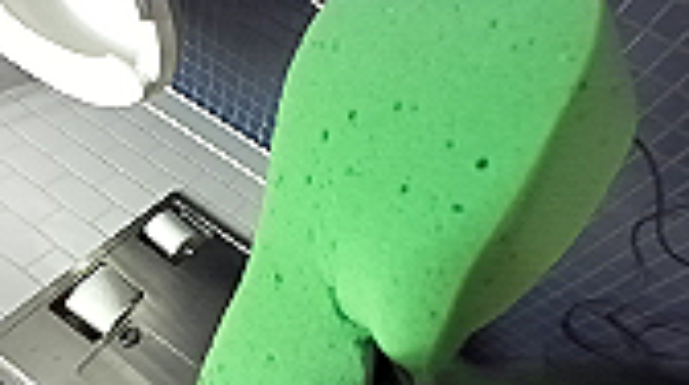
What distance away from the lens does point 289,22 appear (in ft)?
2.785

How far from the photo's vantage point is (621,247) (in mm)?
723

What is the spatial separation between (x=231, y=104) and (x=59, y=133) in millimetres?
486

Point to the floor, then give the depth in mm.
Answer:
(658, 112), 594 mm

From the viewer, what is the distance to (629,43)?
56.2cm

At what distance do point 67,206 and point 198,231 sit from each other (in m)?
0.326

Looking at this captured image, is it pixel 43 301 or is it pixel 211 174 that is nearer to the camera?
pixel 43 301

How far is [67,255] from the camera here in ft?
2.690

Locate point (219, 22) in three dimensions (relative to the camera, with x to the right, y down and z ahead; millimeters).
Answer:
(-305, -459, 944)

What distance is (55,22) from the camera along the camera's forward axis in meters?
0.699

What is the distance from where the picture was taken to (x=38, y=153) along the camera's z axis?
95.9 centimetres

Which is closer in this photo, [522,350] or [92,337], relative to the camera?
[92,337]

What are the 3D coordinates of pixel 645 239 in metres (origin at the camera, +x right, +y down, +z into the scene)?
(0.608, 0.086, 0.694)

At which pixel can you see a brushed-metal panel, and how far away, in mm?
(194, 296), 820 mm

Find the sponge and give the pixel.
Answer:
(432,186)

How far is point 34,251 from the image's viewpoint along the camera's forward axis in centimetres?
80.7

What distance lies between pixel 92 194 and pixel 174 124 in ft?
1.068

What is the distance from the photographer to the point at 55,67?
2.195 feet

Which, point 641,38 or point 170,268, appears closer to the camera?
point 641,38

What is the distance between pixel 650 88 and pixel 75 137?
133.0 centimetres
